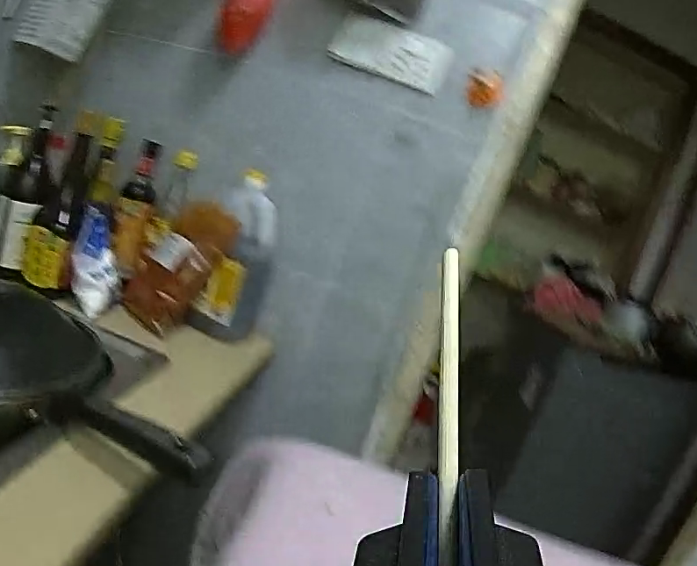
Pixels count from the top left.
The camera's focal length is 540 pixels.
Q: closest to cam between the surface at (448, 109) and the surface at (566, 493)?
A: the surface at (448, 109)
Q: closest to cam between the surface at (649, 433) and the surface at (110, 293)?
A: the surface at (110, 293)
Q: closest to cam between the surface at (234, 385) and the surface at (526, 559)?
A: the surface at (526, 559)
Q: If I drew a straight line from the surface at (649, 433) to the surface at (110, 293), how long would it be?
A: 127.4 cm
Q: Please tell me the depth of the surface at (215, 258) as seen from the camera.
A: 76.9 cm
Q: how far is it the surface at (526, 559) to the surface at (234, 385)
A: 61.9 cm
